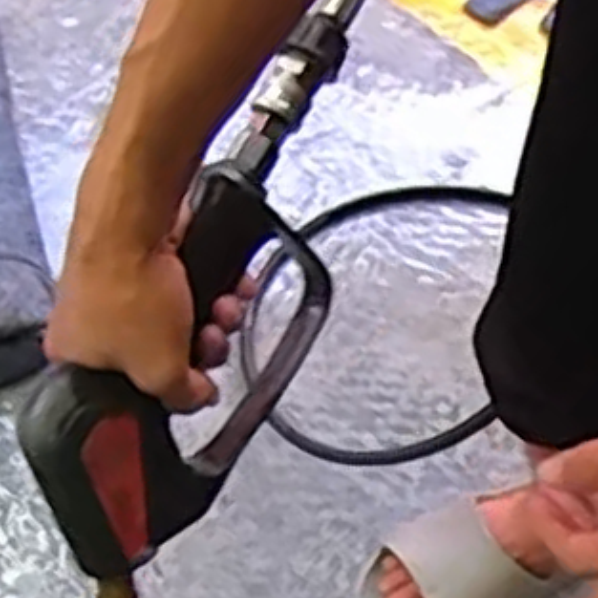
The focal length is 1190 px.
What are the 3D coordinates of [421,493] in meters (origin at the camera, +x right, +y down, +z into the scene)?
(0.120, 0.192, 1.187)

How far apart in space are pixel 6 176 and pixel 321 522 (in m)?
0.508

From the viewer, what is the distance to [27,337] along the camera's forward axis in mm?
1209

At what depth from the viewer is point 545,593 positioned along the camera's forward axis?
1.117 metres

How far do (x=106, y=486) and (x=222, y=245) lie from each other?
0.130 m

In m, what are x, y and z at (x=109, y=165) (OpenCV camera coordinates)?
(-0.078, -0.055, 0.490)

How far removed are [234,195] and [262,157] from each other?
23mm

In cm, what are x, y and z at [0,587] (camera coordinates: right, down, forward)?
(-28.1, 27.2, 110.4)

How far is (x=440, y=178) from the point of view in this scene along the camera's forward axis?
144.3cm

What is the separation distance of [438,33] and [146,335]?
1137 mm

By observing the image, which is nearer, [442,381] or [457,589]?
[457,589]

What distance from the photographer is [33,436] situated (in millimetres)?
529

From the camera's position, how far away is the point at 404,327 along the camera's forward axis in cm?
130.9

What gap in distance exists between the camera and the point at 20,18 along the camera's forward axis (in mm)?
1534

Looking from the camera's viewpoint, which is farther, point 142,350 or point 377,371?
point 377,371

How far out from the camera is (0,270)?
1.220 m

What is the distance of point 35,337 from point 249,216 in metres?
0.672

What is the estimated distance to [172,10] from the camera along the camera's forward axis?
47.0 centimetres

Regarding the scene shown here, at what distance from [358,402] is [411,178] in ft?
1.055

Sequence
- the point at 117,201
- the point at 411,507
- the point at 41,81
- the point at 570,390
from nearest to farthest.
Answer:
the point at 117,201
the point at 570,390
the point at 411,507
the point at 41,81

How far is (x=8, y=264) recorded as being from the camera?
122.5 cm

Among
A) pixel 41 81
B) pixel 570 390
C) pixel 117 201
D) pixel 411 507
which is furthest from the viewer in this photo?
pixel 41 81

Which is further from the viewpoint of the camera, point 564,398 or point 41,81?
point 41,81
